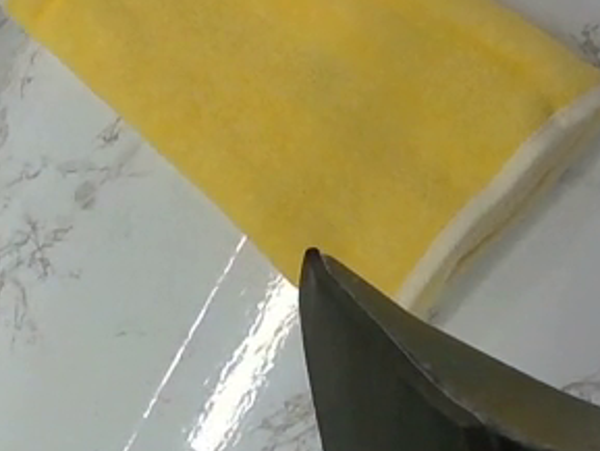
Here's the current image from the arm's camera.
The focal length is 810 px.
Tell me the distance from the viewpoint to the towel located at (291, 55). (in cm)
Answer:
Somewhere near 33 cm.
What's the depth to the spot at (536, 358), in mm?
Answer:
I'd say 306 mm.
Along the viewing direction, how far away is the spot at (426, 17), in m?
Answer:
Depth: 0.30 m.
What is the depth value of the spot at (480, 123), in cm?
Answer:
I'd say 29 cm.
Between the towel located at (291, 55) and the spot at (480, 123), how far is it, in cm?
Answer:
That's roughly 8 cm.
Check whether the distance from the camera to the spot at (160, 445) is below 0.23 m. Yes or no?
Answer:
No.
